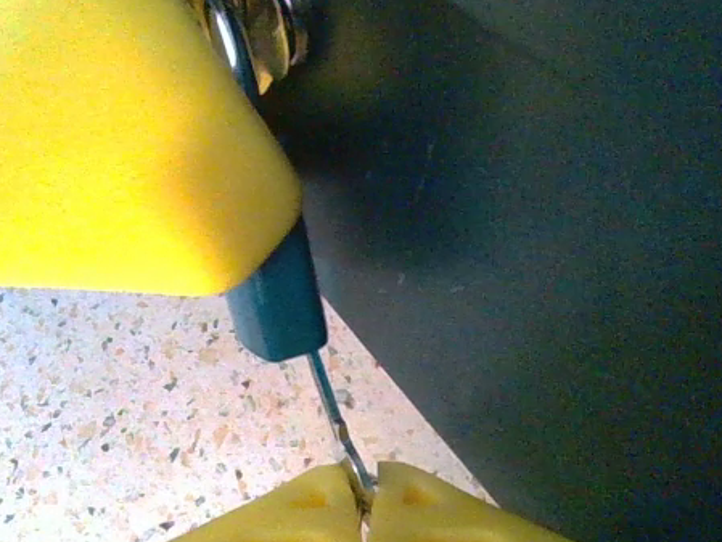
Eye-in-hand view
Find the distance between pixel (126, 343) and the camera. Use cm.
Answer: About 16.2 cm from the camera.
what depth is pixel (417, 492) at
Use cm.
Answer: It's about 8.2 cm away.
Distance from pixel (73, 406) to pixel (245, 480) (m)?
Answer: Looks like 0.053 m.
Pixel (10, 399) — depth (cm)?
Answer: About 16.4 cm from the camera.
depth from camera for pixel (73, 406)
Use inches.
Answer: Looks like 6.2 in.
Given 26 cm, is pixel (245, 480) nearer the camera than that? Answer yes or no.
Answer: yes
